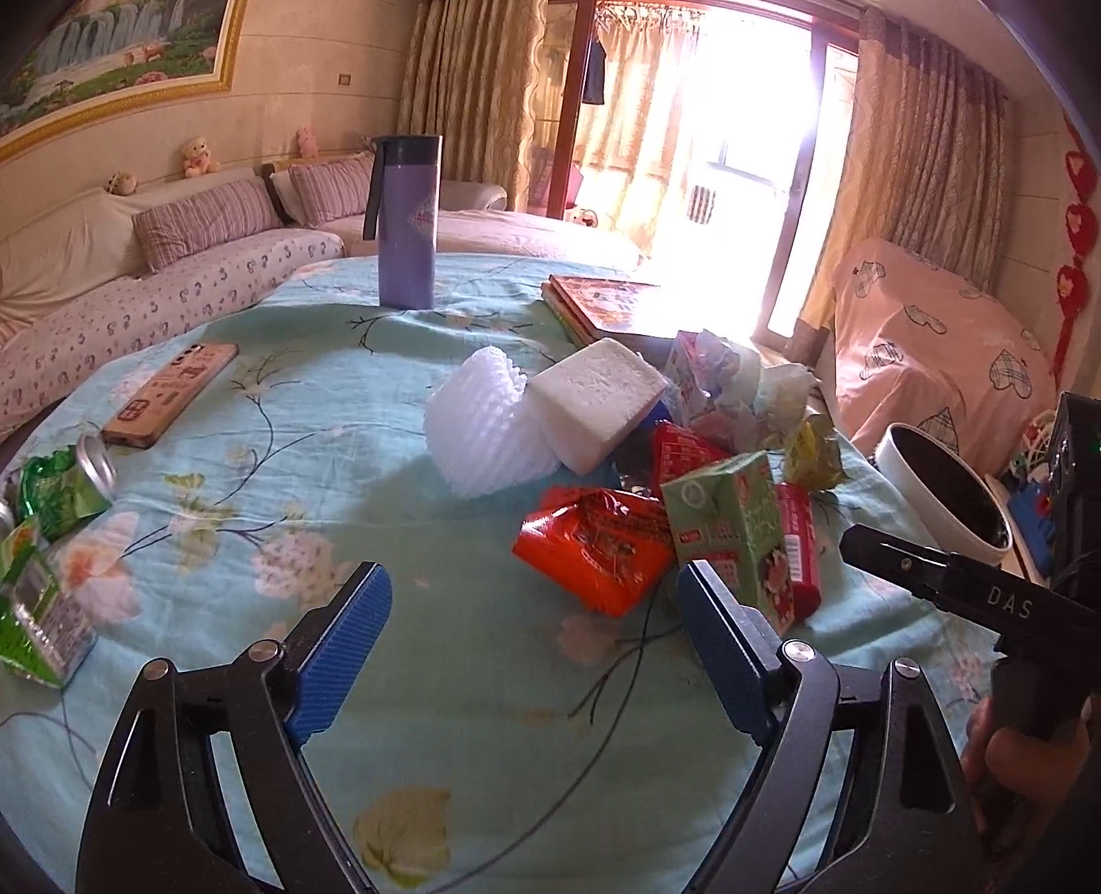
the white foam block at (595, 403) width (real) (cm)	5.2
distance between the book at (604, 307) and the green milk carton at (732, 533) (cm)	34.1
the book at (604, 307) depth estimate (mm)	431
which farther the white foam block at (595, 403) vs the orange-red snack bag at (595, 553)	white foam block
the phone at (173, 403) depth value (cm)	25.8
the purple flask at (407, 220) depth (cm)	36.0
